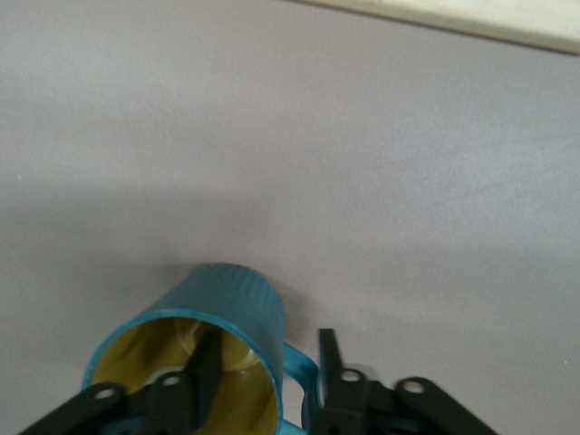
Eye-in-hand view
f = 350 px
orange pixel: No orange in this image.
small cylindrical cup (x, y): x=222, y=297
